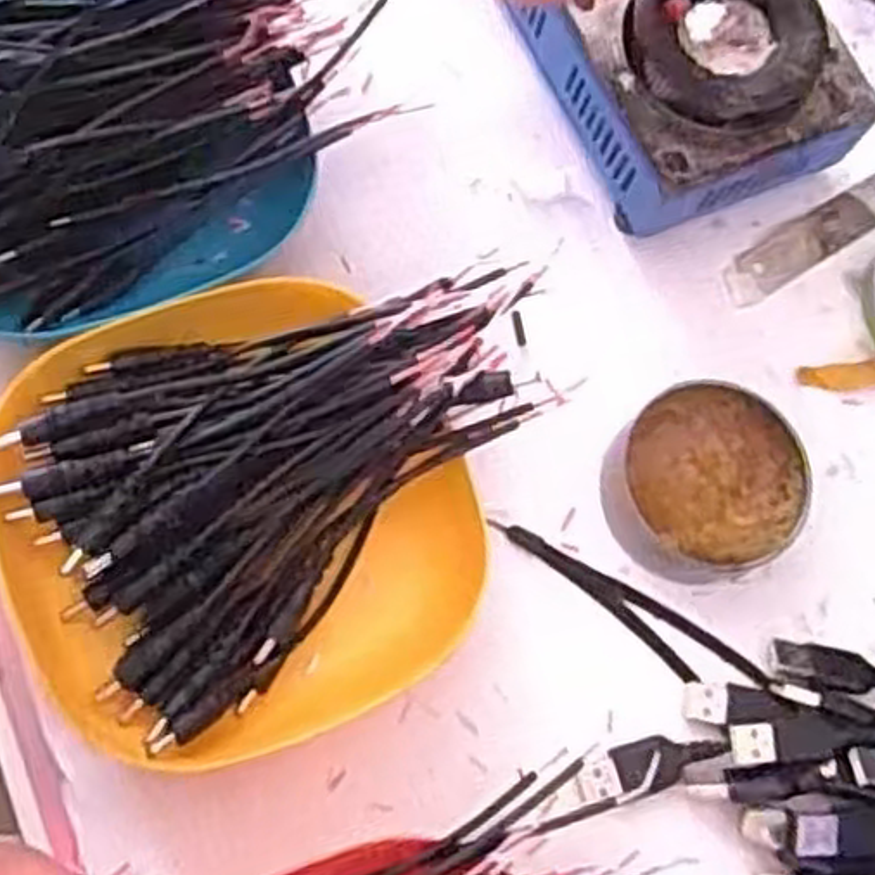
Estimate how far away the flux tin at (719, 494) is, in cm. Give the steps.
Opposite edges: (600, 480), (812, 480)
Actual size ≈ 7.1 cm
Size in the image = 812 − 600 = 212 px
Focal length ≈ 1210 px
Depth = focal length × actual size ÷ size in the image = 1210 × 7.1 ÷ 212 = 40.5 cm
